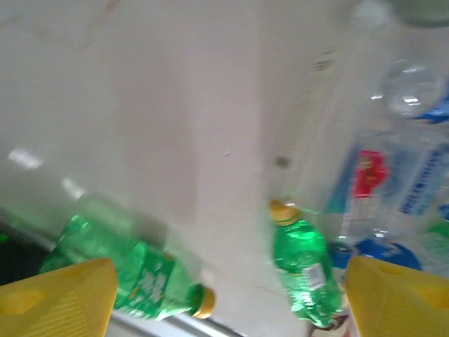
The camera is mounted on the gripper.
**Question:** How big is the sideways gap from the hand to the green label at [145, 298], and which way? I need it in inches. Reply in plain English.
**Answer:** In the left-right direction, the green label at [145, 298] is displaced from the claw by 2.7 inches left.

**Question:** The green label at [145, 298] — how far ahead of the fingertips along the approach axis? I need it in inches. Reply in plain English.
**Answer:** The green label at [145, 298] lies ahead of the gripper tips, along the gripper axis, by 3.5 inches.

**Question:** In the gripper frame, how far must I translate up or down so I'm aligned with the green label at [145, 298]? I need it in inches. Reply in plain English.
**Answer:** The gripper's vertical error to the green label at [145, 298], expressed in its own frame, is 4.9 inches down.

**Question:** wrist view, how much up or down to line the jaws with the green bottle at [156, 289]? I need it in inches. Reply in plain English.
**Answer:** According to the wrist camera, the green bottle at [156, 289] sits relative to the claw's center line at 4.9 inches down.

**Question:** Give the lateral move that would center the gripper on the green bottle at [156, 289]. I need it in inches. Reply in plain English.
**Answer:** Seen from the wrist camera, the green bottle at [156, 289] is offset from the fingertips by 2.4 inches left.

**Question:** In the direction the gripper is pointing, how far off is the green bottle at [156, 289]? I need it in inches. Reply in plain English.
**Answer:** To be level with the green bottle at [156, 289], the gripper must still advance 3.8 inches.

